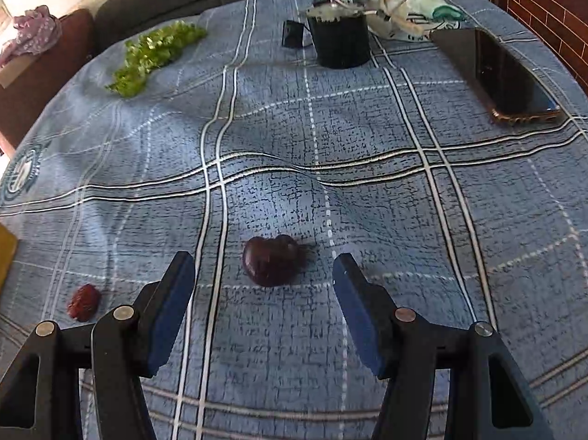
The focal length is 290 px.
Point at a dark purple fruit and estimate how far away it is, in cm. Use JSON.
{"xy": [271, 261], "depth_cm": 13.5}
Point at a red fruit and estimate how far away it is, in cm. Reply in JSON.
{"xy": [83, 302], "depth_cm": 15.7}
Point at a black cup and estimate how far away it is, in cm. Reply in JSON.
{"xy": [340, 40], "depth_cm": 22.6}
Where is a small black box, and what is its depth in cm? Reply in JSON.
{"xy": [292, 33], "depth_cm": 27.6}
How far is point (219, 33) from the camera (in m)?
0.401
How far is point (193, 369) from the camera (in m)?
0.126
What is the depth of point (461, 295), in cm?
10.5
